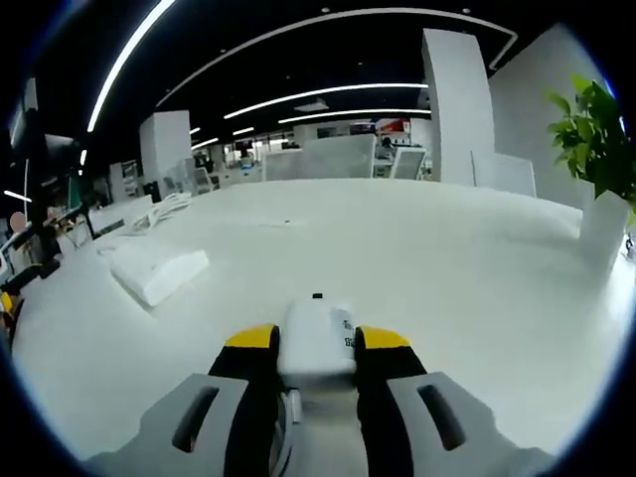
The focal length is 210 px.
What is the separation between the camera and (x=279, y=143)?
4.438m

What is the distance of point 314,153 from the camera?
1089mm

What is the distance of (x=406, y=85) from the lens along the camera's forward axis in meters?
3.030

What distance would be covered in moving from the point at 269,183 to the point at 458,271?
2.830 ft

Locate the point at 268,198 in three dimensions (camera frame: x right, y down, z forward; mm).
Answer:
(-135, -112, 577)

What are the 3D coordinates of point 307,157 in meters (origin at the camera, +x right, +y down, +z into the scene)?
(-0.051, -0.448, 1.115)

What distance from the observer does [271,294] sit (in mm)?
174

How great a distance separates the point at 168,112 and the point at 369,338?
5.383 meters

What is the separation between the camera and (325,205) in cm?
44.5

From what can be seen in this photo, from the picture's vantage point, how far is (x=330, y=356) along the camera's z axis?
7.7 centimetres

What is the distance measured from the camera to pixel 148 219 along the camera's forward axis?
17.19 inches

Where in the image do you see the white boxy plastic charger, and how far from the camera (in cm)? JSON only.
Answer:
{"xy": [318, 338], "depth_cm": 8.7}

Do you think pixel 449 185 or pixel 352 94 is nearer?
pixel 449 185

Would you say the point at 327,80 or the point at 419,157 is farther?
the point at 327,80

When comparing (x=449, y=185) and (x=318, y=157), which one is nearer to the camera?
(x=449, y=185)

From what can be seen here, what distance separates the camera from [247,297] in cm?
17.2

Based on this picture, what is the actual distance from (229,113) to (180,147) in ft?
4.636

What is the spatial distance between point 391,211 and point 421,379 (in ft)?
1.156
